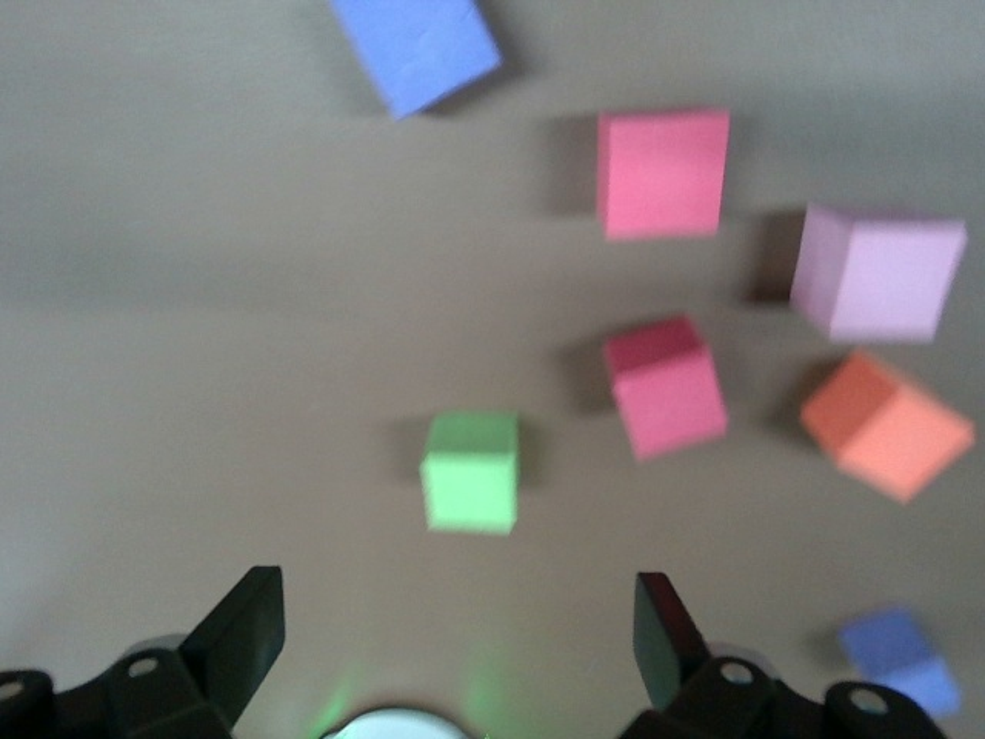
1. Is the deep pink foam cube located at x=662, y=365 over 0.04m across? Write 1 for yes and 0 for no.
1
2. Ignoring left and right, is the orange block located at x=887, y=431 up or down from the pink block located at x=662, y=160 in the picture?
down
3. With the deep pink foam cube located at x=662, y=365 as reference, answer right or left: where is the orange block located at x=887, y=431 in the image?
right
4. In the wrist camera image, does the pink block located at x=662, y=160 need to be moved right or left to be at the orange block located at x=887, y=431?
right
5. For moving the pink block located at x=662, y=160 to the deep pink foam cube located at x=662, y=365, state the direction in the image: up or down.
down
